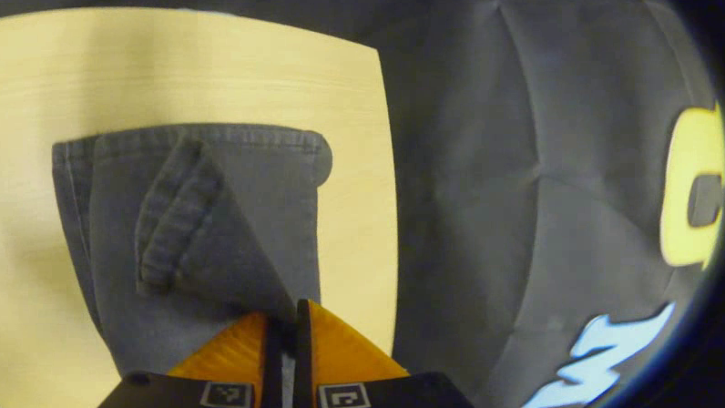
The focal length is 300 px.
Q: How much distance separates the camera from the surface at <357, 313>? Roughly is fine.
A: About 0.42 m from the camera.
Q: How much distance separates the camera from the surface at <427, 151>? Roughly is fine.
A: About 0.64 m from the camera.
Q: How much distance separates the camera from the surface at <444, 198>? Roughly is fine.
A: About 0.62 m from the camera.
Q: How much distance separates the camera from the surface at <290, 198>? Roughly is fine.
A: About 0.27 m from the camera.
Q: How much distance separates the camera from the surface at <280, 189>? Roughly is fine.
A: About 0.26 m from the camera.
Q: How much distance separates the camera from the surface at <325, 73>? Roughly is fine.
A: About 0.32 m from the camera.
